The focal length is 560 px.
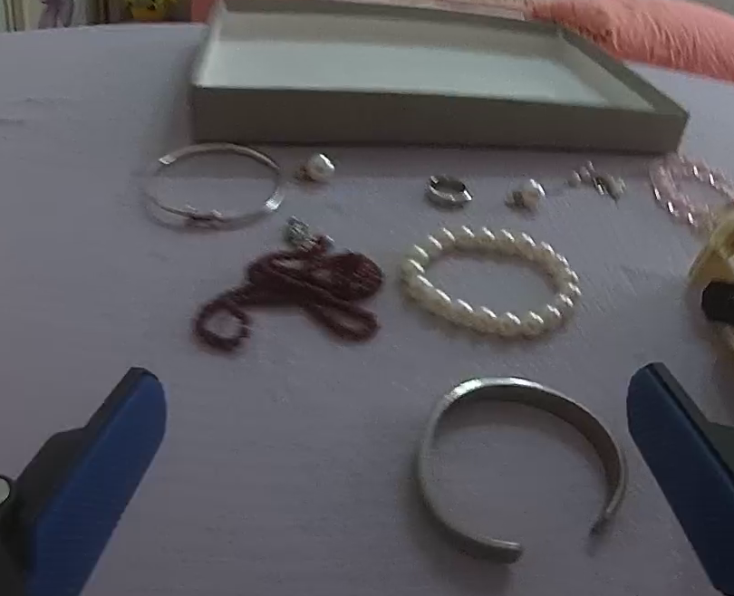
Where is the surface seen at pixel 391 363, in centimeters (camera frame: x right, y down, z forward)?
(0.8, 2.3, 19.4)

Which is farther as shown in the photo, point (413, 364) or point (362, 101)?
point (362, 101)

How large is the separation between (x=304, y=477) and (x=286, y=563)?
0.093 ft

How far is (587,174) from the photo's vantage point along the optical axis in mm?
307

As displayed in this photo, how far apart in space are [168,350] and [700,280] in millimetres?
236

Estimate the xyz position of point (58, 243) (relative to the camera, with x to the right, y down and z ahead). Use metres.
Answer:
(-0.137, -0.020, 0.219)

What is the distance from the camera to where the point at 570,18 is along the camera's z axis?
4.302 feet

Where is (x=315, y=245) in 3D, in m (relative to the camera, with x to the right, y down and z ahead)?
(-0.022, -0.022, 0.234)

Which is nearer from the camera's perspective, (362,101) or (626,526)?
(626,526)

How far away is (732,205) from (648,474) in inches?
9.35

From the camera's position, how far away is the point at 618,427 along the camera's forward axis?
0.592ft

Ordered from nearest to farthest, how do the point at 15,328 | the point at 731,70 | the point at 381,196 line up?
the point at 15,328 < the point at 381,196 < the point at 731,70

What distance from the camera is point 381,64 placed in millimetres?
404

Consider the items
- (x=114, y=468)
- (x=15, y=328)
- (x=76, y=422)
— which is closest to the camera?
(x=114, y=468)

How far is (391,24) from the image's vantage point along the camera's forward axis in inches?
17.63

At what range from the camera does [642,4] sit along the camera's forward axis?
1227 millimetres

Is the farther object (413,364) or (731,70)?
(731,70)

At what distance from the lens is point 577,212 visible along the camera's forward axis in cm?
27.9

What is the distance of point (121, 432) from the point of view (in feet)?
0.305

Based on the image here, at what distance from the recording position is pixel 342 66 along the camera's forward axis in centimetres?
39.5

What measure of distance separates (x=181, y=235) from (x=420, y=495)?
148 millimetres

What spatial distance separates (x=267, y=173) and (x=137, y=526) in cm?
18.8

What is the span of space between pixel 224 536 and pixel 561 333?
0.478ft
